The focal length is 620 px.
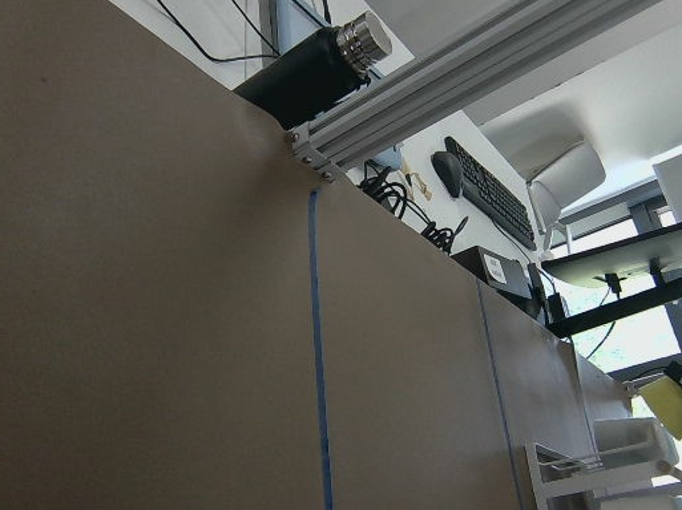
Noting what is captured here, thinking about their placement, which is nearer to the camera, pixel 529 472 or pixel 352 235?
pixel 352 235

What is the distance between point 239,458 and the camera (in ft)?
1.41

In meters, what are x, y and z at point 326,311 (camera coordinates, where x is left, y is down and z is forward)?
(0.014, 0.054, 0.585)

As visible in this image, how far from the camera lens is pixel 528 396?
0.94 metres

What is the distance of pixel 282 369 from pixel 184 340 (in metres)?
0.10

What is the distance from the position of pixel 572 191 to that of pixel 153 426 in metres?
2.60

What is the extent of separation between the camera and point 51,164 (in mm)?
398

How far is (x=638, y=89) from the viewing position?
240.8 centimetres

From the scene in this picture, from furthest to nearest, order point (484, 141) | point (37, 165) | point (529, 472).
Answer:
point (484, 141) → point (529, 472) → point (37, 165)

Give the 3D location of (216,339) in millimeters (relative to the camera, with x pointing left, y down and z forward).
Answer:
(92, 62, 455)

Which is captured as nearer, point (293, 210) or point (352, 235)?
point (293, 210)

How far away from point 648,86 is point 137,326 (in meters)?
2.49

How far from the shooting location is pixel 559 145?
2.66 m

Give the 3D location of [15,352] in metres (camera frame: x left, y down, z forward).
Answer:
(0.175, 0.052, 0.332)

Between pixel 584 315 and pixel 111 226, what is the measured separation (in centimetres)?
117.2

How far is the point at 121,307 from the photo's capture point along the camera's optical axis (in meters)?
0.40

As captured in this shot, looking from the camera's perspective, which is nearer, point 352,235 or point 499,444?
point 352,235

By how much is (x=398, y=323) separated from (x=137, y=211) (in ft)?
1.12

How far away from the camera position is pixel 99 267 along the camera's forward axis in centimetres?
39.7

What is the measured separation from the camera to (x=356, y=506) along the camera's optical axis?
1.681 feet

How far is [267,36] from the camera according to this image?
90.5 cm

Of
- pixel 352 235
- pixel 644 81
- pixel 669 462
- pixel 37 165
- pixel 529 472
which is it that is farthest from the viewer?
pixel 644 81

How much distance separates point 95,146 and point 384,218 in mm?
399
